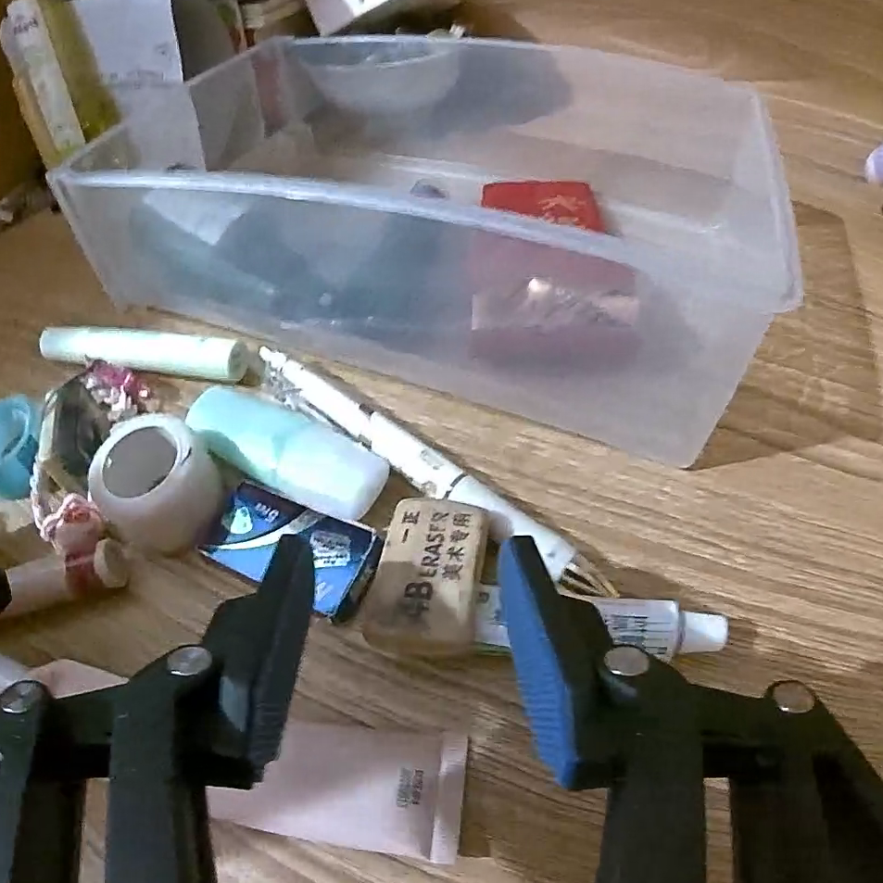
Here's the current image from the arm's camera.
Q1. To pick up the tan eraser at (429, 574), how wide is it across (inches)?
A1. It measures about 1.0 inches.

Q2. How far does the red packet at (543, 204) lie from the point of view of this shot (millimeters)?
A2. The red packet at (543, 204) sits about 248 millimeters away.

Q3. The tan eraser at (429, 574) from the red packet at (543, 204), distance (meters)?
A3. I'd say 0.187 meters.

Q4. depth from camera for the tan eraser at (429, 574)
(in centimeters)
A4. The depth is 13.1 centimeters.

